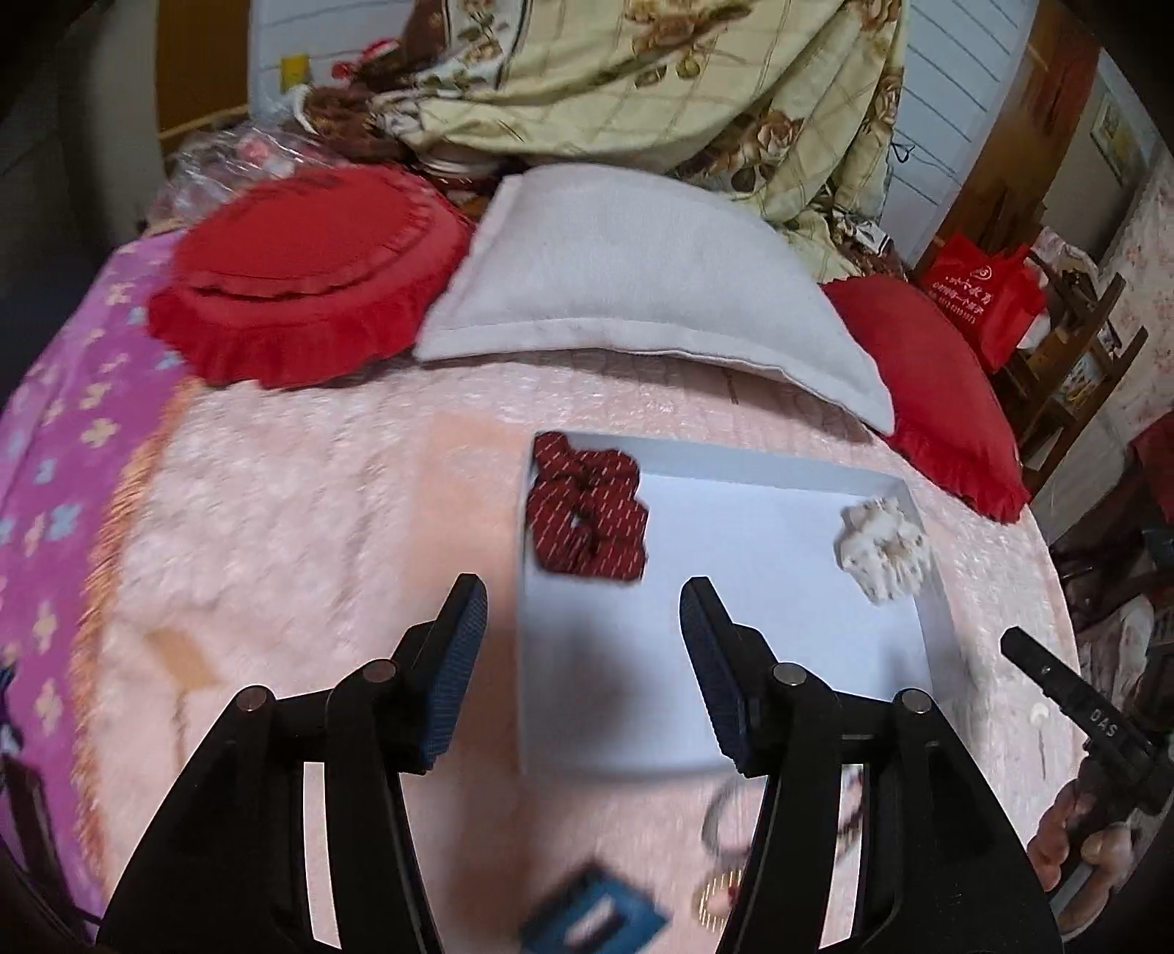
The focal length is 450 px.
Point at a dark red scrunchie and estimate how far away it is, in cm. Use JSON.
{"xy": [587, 514], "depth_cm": 26.0}
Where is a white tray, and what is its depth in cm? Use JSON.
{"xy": [636, 685], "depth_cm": 23.5}
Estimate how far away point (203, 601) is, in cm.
20.0
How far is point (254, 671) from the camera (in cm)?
19.0
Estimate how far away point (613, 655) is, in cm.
24.3
